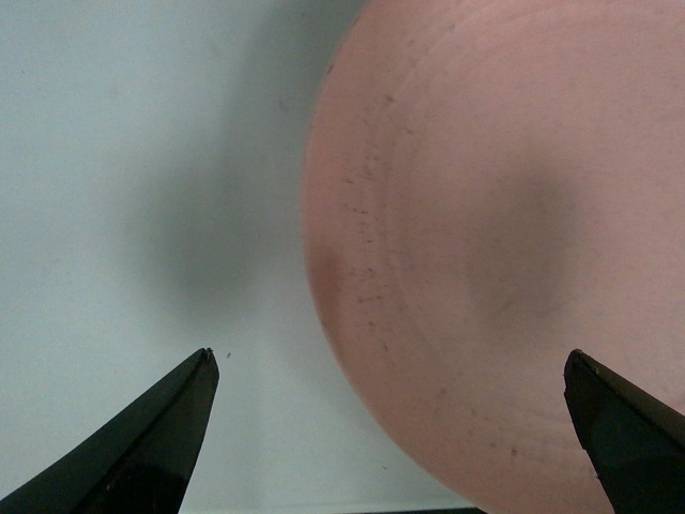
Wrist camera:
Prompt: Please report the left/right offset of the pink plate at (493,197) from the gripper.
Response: 0.052m to the right

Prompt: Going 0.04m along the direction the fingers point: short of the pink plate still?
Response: yes

